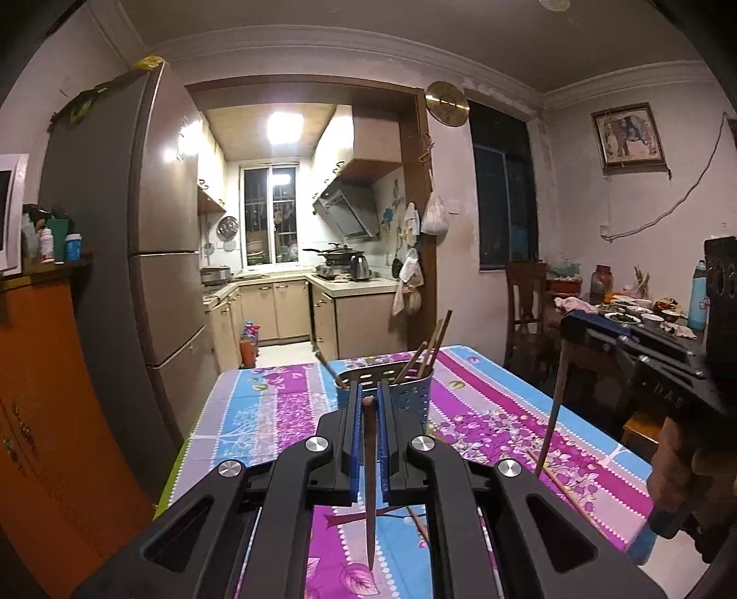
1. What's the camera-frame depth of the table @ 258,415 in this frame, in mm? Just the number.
544
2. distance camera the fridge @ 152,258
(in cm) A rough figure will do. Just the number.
70
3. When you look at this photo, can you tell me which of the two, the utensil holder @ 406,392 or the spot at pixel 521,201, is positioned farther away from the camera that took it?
spot at pixel 521,201
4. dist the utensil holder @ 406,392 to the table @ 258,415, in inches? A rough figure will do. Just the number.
13
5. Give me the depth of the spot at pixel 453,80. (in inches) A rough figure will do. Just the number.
57
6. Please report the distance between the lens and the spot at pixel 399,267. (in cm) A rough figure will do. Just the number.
205
